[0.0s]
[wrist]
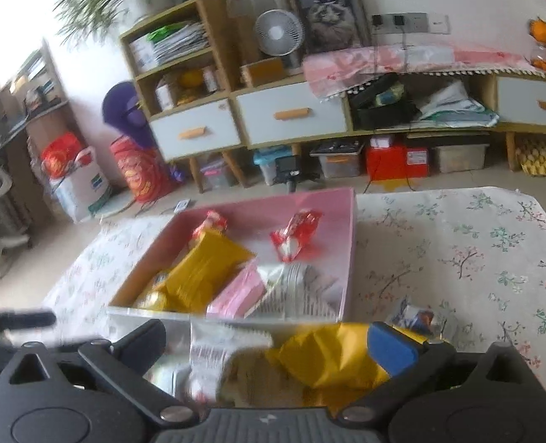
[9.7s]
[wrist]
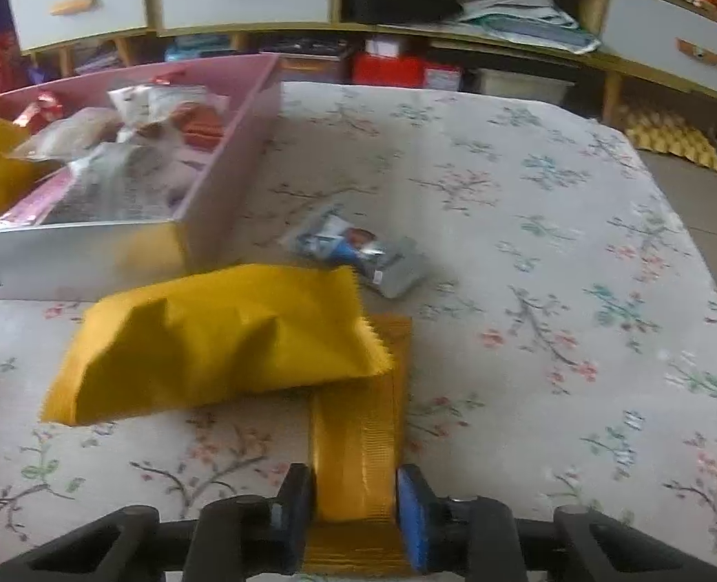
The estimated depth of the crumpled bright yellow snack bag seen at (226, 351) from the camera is 15.7 centimetres.
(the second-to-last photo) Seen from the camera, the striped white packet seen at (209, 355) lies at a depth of 20.9 centimetres.
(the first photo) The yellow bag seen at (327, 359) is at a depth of 18.0 centimetres.
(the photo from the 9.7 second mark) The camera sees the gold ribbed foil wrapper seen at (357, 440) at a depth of 13.4 centimetres.
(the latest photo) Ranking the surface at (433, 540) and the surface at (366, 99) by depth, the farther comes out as the surface at (366, 99).
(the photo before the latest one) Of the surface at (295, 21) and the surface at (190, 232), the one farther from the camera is the surface at (295, 21).
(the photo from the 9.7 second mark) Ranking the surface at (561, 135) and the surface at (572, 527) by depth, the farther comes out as the surface at (561, 135).
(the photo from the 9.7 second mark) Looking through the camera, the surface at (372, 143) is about 33.0 centimetres away.
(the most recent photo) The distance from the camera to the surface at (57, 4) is 87.9 centimetres.
